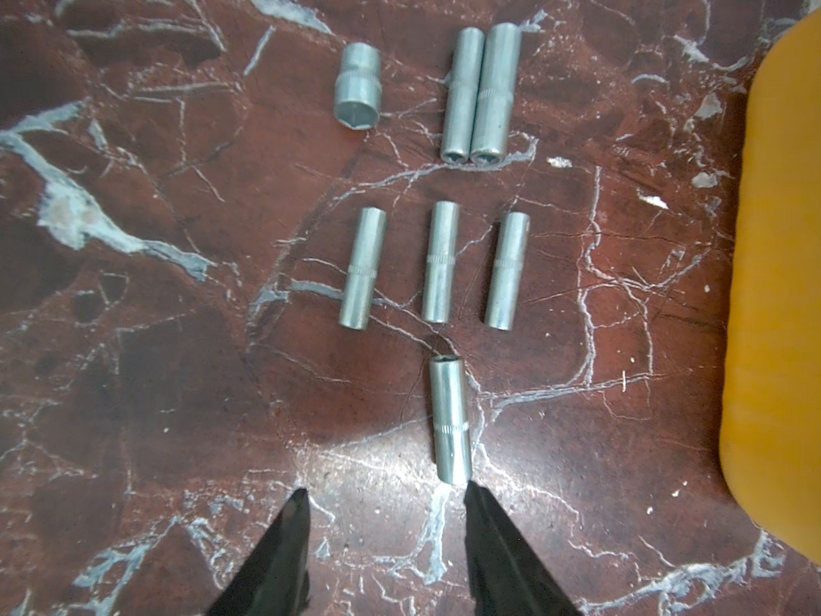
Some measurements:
<question>Does the short socket at (357, 82) stretch wider than 29 millimetres? Write 1 for yes and 0 for no.</question>
<answer>0</answer>
<question>How far into the scene is the short socket at (357, 82), counting from the camera? Roughly is fine.</question>
<answer>127 millimetres</answer>
